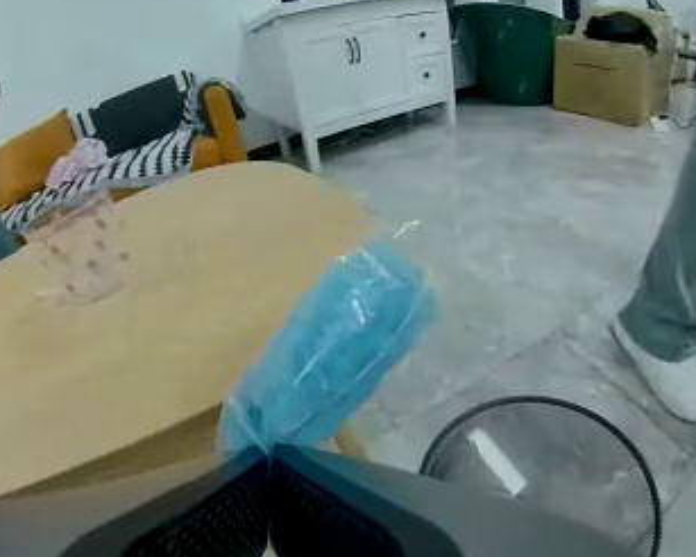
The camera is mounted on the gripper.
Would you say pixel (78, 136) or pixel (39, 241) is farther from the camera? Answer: pixel (78, 136)
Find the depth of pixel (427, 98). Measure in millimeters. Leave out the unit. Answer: 1830
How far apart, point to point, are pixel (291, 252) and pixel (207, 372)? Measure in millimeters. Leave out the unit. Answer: 128
